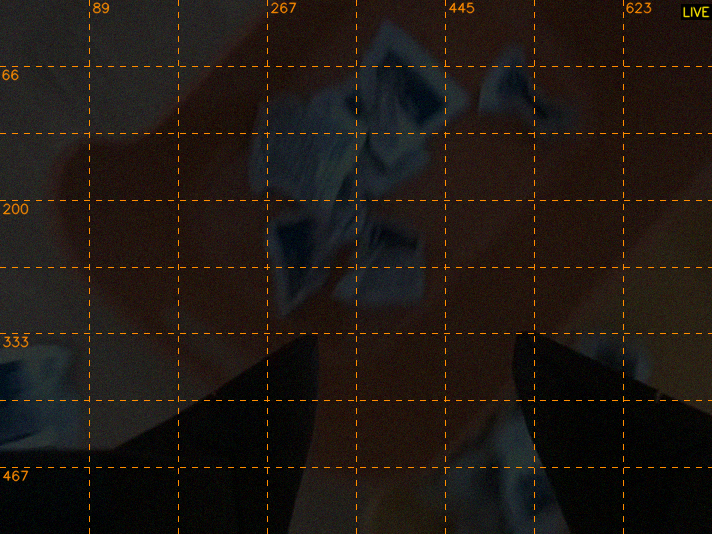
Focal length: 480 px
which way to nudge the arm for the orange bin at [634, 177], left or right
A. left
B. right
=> B. right
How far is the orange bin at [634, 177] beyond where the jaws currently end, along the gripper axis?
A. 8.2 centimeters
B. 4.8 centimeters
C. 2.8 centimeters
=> A. 8.2 centimeters
